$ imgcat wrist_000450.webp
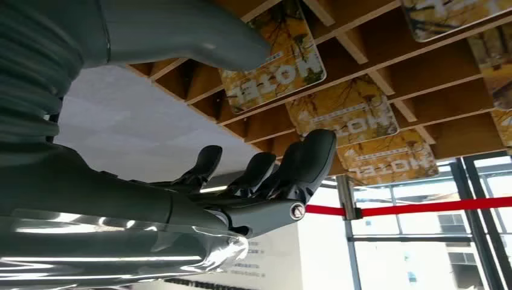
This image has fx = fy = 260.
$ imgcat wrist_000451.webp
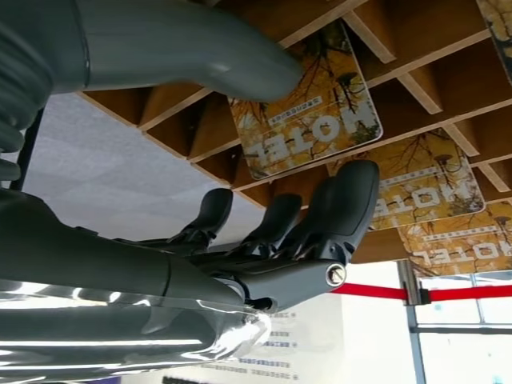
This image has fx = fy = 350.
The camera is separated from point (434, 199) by 126 mm.
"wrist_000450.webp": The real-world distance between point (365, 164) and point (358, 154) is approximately 8 mm.
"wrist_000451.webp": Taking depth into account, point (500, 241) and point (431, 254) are 29 mm apart.
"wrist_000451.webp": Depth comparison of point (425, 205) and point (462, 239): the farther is point (462, 239).
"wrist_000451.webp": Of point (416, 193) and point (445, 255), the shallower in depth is point (416, 193).
